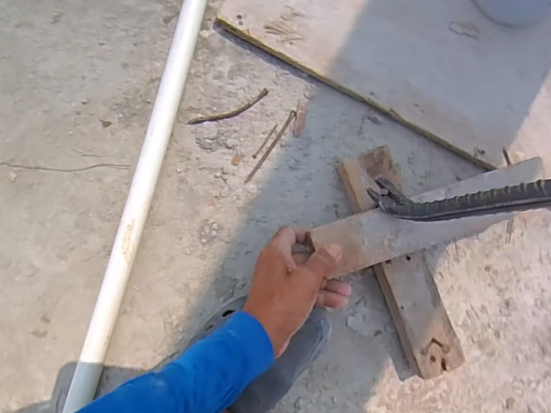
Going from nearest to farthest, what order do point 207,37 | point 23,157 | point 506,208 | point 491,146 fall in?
point 506,208 < point 23,157 < point 207,37 < point 491,146

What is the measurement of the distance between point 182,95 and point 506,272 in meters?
0.46

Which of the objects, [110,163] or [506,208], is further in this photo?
[110,163]

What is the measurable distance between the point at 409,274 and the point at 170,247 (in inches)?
10.55

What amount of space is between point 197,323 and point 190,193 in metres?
0.15

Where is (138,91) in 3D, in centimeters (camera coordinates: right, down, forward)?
(-15.5, -13.0, 46.3)

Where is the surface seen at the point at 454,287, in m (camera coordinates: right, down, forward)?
(0.222, 0.101, 0.540)

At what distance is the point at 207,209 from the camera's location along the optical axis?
18.67 inches

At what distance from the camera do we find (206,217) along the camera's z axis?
0.47 metres

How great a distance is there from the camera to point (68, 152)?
44.3cm

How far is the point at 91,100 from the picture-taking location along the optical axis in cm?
45.4

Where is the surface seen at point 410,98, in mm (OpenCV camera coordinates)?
(162, -131, 522)

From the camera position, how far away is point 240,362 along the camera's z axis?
340 millimetres

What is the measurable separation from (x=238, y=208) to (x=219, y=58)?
178mm

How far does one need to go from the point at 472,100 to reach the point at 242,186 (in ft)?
1.01

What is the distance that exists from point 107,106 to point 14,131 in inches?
3.96

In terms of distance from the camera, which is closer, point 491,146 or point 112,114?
point 112,114

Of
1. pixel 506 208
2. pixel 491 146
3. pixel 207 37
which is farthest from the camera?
pixel 491 146

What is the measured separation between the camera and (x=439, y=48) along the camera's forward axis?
0.53 metres

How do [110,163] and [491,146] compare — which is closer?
[110,163]

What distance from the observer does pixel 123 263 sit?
0.43 meters

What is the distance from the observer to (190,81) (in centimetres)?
47.6

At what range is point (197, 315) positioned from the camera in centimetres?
47.1
